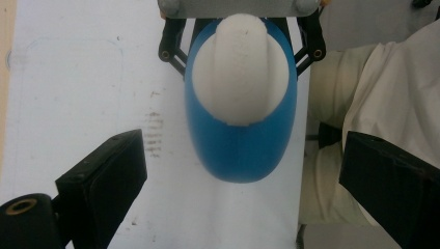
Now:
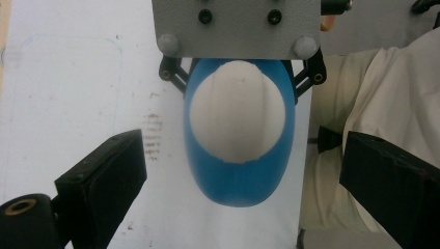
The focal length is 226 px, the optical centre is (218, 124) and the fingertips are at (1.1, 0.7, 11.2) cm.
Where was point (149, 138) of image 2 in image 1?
[151, 136]
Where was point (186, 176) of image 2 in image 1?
[187, 173]
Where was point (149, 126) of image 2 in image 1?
[151, 124]
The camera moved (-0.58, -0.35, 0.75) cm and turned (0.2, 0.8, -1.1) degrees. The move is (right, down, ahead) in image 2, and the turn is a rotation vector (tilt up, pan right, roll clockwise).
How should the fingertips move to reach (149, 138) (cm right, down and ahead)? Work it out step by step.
Same point in image 1: (151, 136)
Lens distortion: small
Corrected for the turn = (151, 136) rotated by (-0.2, -0.8, 1.1) degrees = (147, 136)
Parallax in x = 147 − 149 = -2 px, too small to triangulate
Depth by eye ≈ 35.0 cm
Right of the camera = (x − centre x) × depth ÷ focal length = (149 − 218) × 35.0 ÷ 226 = -10.7 cm
Down from the camera = (y − centre y) × depth ÷ focal length = (138 − 124) × 35.0 ÷ 226 = 2.2 cm
Offset = (right, down, depth) − fingertips = (-10.7, 2.2, 35.0) − (1.1, 0.7, 11.2) = (-11.8, 1.5, 23.8) cm
Between the fingers? no
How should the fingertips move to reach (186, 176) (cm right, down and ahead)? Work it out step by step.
Same point in image 1: (187, 173)
Lens distortion: small
Corrected for the turn = (187, 173) rotated by (-0.2, -0.8, 1.1) degrees = (183, 173)
Parallax in x = 183 − 186 = -3 px, too small to triangulate
Depth by eye ≈ 34.6 cm
Right of the camera ≈ -5.0 cm
Down from the camera ≈ 8.1 cm
Offset = (right, down, depth) − fingertips = (-5.0, 8.1, 34.6) − (1.1, 0.7, 11.2) = (-6.1, 7.4, 23.4) cm
Between the fingers? no
